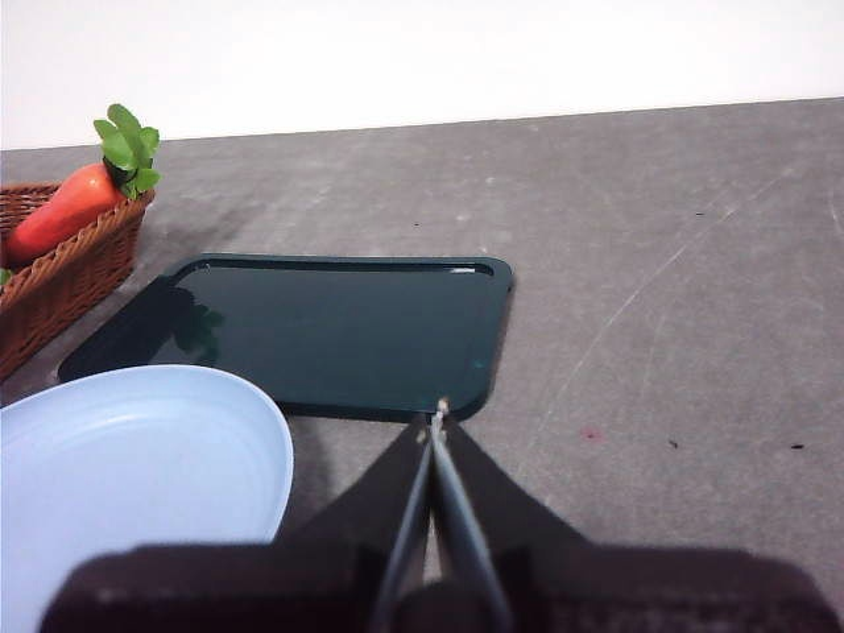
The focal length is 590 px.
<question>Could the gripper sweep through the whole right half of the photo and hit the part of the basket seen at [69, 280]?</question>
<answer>No.</answer>
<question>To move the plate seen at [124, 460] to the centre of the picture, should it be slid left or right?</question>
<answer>Right.</answer>
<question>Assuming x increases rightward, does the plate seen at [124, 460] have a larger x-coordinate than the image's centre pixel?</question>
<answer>No.</answer>
